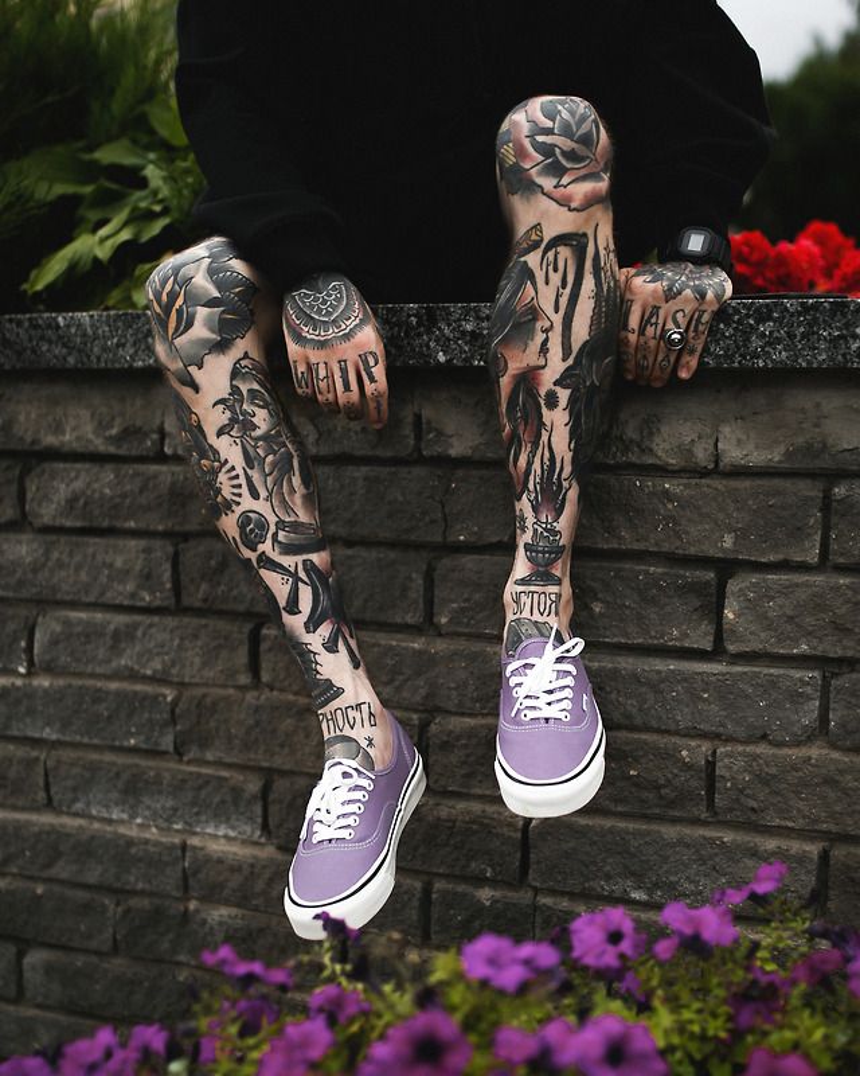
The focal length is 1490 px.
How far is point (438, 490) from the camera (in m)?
1.344
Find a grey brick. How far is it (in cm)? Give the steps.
Position in the image: (656, 860)
Edge pixels: (532, 854), (814, 862)
Apparent size = √((814 - 532)² + (862 - 854)²) = 282 px
True size ≈ 25.3 cm
Distance = focal length · true size / apparent size = 1490 · 25.3 / 282 = 133.7 cm
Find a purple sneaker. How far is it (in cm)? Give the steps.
Position in the image: (354, 838)
Edge pixels: (305, 935), (405, 733)
Apparent size = √((405 - 305)² + (935 - 733)²) = 225 px
True size ≈ 17.9 cm
Distance = focal length · true size / apparent size = 1490 · 17.9 / 225 = 118.5 cm
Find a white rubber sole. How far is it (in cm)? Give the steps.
Position in the image: (368, 888)
Edge pixels: (309, 940), (426, 778)
Apparent size = √((426 - 309)² + (940 - 778)²) = 200 px
True size ≈ 15.7 cm
Distance = focal length · true size / apparent size = 1490 · 15.7 / 200 = 117.0 cm
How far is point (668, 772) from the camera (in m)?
1.319
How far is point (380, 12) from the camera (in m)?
1.322
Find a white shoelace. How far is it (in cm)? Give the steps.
Position in the image: (544, 681)
Edge pixels: (523, 720), (575, 635)
Apparent size = √((575 - 523)² + (720 - 635)²) = 100 px
True size ≈ 8.1 cm
Distance = focal length · true size / apparent size = 1490 · 8.1 / 100 = 120.7 cm
